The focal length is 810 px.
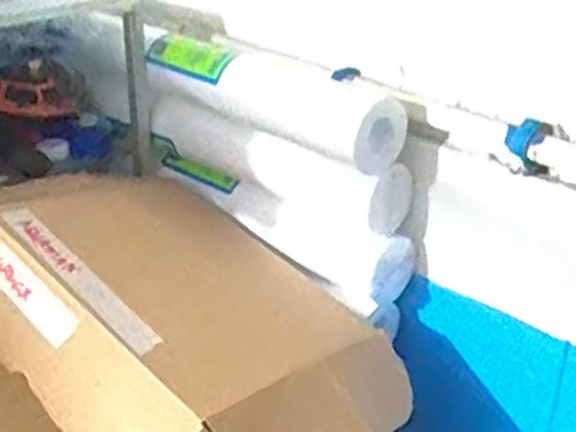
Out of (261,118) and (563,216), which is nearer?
(563,216)

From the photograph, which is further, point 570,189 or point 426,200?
point 426,200

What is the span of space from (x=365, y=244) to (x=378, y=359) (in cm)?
11.2

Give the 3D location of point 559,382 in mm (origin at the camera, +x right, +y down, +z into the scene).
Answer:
(219, 134, 654)

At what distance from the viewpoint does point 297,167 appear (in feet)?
2.448

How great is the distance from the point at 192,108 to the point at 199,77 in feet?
0.169

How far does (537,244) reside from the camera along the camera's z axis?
2.080 ft

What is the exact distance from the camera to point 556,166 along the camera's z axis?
1.949 ft

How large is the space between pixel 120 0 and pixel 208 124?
0.487 feet

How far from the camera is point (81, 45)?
0.860 meters

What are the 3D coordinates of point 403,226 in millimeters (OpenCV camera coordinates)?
(101, 9, 708)

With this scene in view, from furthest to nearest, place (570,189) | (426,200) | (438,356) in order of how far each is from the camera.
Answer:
(438,356), (426,200), (570,189)

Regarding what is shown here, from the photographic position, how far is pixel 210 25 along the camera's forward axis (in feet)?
2.929

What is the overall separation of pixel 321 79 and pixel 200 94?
4.70 inches

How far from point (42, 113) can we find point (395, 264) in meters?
0.379

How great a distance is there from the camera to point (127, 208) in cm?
76.0

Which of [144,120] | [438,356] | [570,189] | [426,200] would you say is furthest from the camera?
[144,120]

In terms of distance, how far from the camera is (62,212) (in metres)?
0.742

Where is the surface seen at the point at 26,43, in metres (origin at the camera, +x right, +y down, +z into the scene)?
(-0.261, -0.172, 0.817)

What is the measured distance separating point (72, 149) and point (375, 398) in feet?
1.398

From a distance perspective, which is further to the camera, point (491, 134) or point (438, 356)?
point (438, 356)

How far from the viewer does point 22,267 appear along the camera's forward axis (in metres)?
0.650

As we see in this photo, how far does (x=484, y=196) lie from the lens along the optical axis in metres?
0.654
